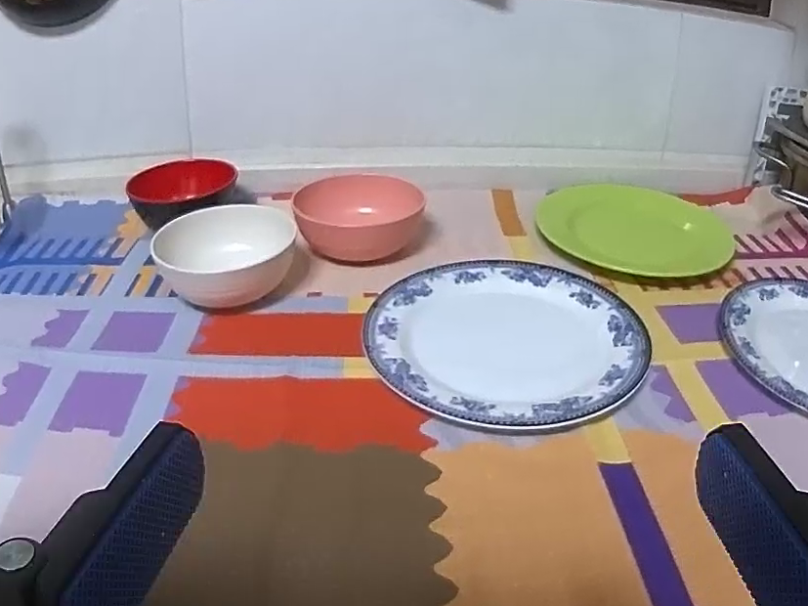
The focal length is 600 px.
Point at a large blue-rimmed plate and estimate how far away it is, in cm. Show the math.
Pixel: (497, 344)
Endpoints: (364, 328), (649, 363)
Size in pixels = sqrt((649 - 364)^2 + (363 - 328)^2) = 287 px
Physical size ≈ 21.0 cm
Distance = focal length * physical size / size in pixels = 600 * 21.0 / 287 = 43.9 cm
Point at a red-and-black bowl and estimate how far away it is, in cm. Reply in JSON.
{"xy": [188, 177], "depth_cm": 60.8}
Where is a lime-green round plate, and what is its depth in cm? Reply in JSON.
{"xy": [627, 230], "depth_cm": 63.7}
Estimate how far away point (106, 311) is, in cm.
45.7
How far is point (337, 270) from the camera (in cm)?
54.4
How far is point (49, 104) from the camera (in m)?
0.593
